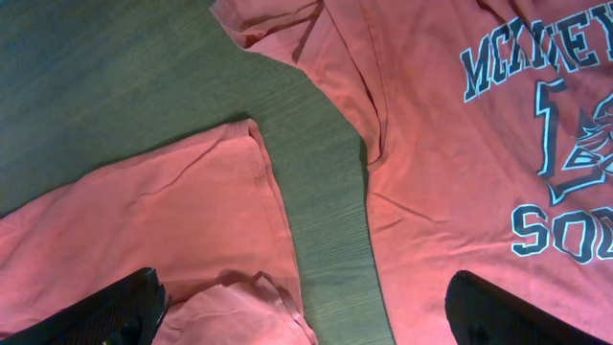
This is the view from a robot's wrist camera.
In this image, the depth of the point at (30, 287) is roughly 393 mm.
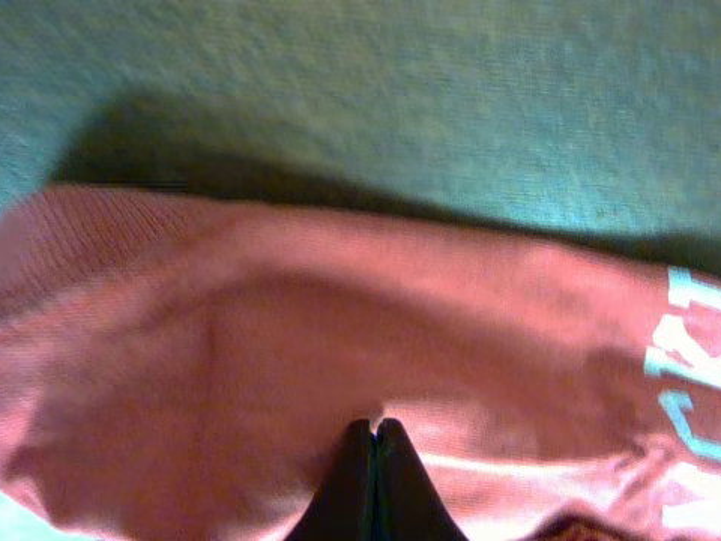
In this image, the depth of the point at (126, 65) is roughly 96 mm.
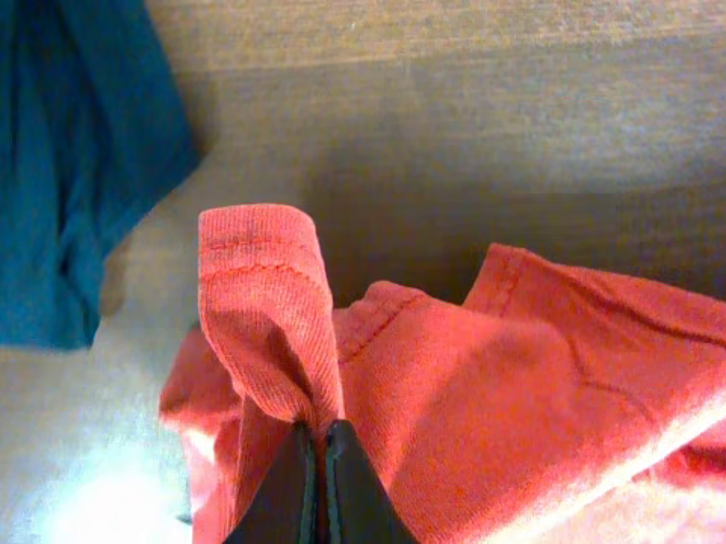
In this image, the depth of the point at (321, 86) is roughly 214 mm.
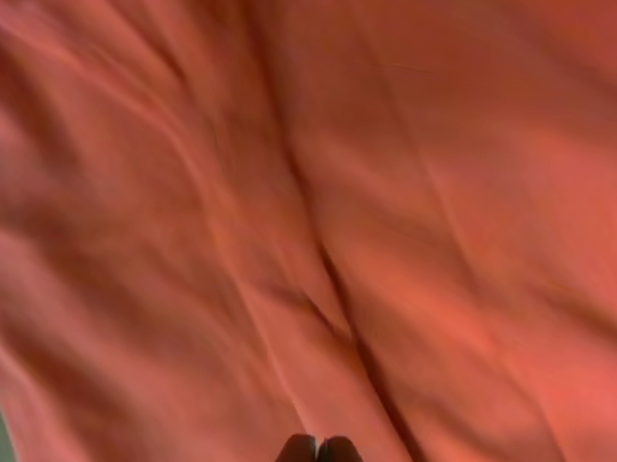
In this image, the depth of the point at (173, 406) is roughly 186 mm.
